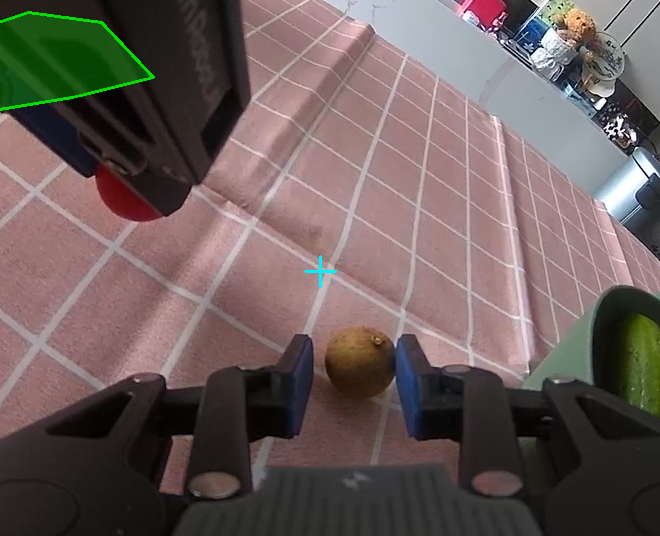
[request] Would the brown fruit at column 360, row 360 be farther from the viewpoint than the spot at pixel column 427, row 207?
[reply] no
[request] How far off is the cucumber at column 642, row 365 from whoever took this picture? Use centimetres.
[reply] 15.7 cm
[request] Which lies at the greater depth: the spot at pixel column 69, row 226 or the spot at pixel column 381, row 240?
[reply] the spot at pixel column 381, row 240
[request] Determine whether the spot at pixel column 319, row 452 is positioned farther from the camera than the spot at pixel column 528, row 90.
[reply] no
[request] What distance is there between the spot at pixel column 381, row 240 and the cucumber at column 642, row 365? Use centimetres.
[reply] 13.6 cm
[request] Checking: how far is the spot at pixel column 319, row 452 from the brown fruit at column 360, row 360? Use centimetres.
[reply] 3.4 cm
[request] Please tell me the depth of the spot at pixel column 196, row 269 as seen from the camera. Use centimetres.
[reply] 17.1 cm
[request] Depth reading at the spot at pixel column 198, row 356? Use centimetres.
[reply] 15.1 cm
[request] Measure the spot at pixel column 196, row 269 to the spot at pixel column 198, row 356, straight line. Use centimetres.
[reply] 3.5 cm
